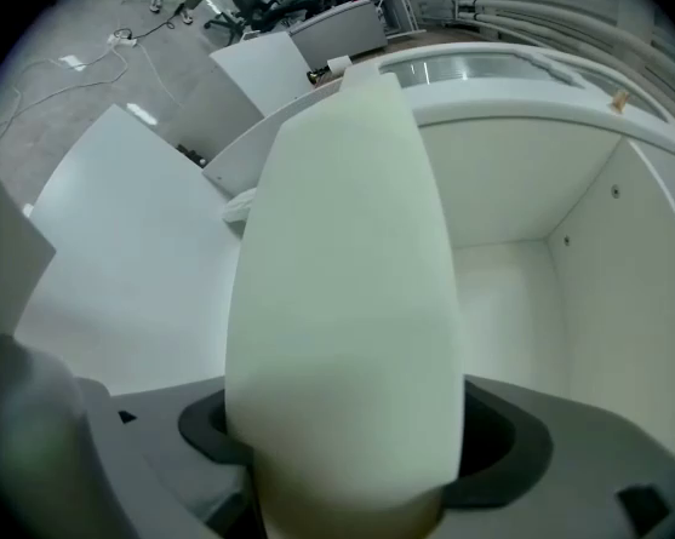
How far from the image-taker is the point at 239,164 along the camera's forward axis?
47.8 cm

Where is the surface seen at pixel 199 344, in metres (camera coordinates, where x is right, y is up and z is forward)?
(-0.383, -0.201, 0.422)

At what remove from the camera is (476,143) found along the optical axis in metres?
0.128

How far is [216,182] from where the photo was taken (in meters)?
0.524

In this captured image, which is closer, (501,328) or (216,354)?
(501,328)

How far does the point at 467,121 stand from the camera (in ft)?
0.371

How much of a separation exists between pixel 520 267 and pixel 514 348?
14.0cm

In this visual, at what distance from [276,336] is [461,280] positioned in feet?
1.032

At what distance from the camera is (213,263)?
515mm

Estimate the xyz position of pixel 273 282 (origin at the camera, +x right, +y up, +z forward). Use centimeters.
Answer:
(-2.4, -0.5, 6.6)

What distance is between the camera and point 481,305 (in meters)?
0.245

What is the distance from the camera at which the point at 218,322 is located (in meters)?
0.499

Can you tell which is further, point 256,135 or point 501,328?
point 256,135

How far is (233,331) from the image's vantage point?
65 mm

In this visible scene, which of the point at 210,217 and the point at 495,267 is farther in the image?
the point at 210,217

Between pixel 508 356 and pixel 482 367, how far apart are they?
46 millimetres

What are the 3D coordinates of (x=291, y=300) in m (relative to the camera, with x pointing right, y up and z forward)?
(-0.016, -0.011, 0.062)

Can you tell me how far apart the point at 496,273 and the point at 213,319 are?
0.699 meters

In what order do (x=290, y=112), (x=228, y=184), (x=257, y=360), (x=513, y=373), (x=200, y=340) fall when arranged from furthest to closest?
1. (x=228, y=184)
2. (x=200, y=340)
3. (x=290, y=112)
4. (x=513, y=373)
5. (x=257, y=360)

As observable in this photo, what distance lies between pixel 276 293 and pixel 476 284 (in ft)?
1.055

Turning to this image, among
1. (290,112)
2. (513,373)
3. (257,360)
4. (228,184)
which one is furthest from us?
(228,184)

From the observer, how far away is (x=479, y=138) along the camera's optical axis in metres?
0.123

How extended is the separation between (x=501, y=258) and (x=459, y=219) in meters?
0.122
